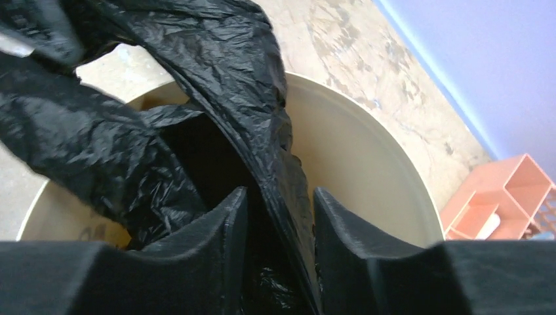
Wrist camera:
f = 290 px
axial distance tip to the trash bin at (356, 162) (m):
0.05
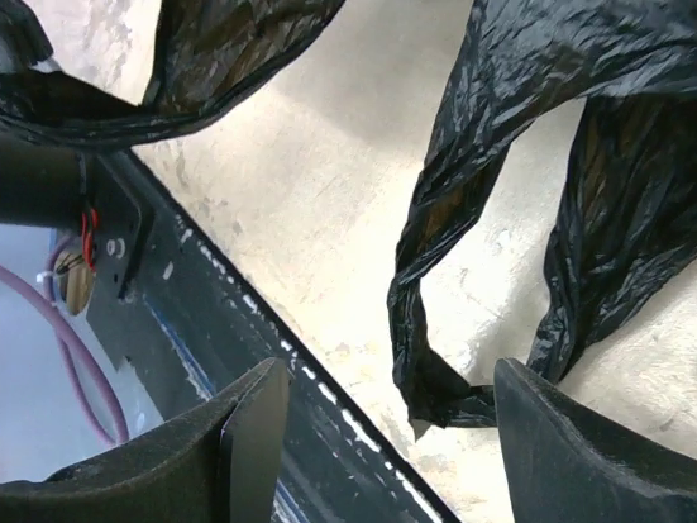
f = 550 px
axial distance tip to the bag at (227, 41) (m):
0.11
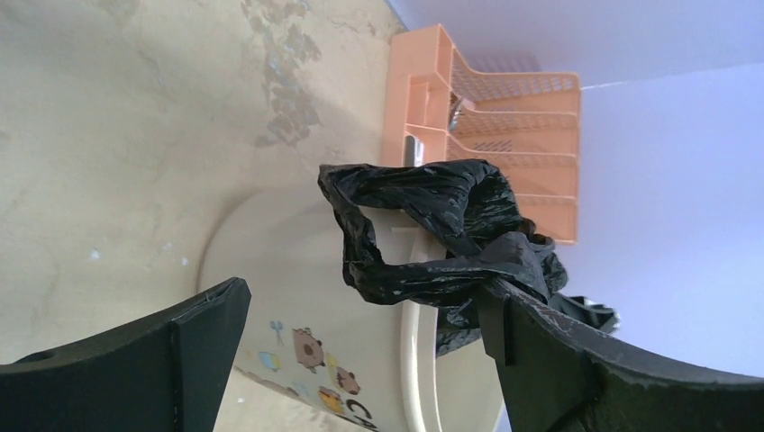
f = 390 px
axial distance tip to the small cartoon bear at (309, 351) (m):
0.03
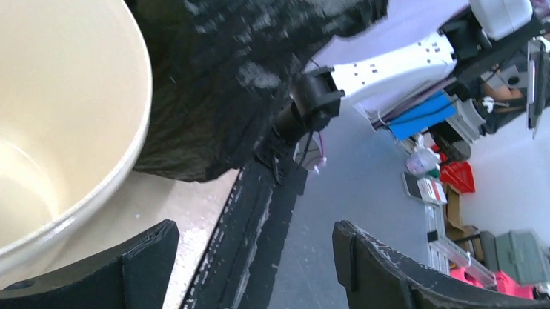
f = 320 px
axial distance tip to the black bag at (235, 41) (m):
0.15
